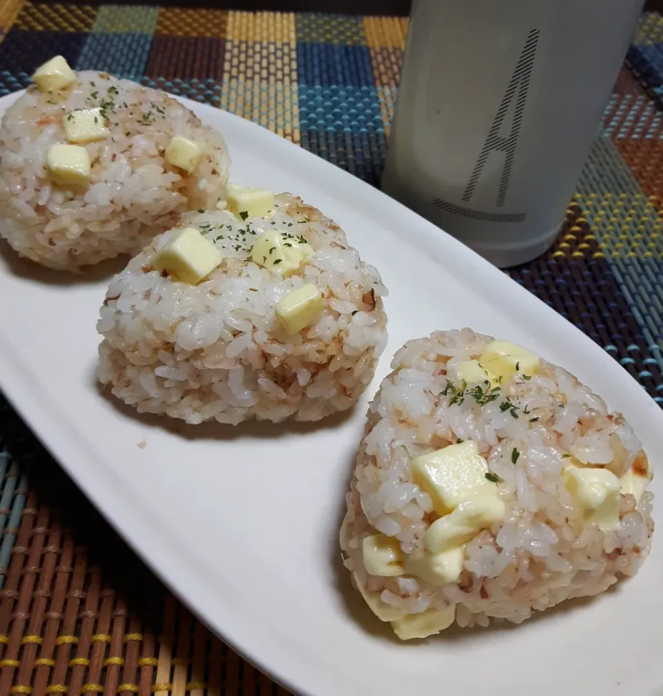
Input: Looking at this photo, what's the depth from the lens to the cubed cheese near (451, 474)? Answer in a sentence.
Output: In camera coordinates, the cubed cheese near (451, 474) has a depth of 23.4 centimetres.
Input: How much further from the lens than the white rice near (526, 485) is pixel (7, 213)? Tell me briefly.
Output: Depth-wise, pixel (7, 213) exceeds the white rice near (526, 485) by 7.2 centimetres.
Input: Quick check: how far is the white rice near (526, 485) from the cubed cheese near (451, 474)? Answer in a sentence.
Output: A straight line from the white rice near (526, 485) to the cubed cheese near (451, 474) would be 1.9 centimetres long.
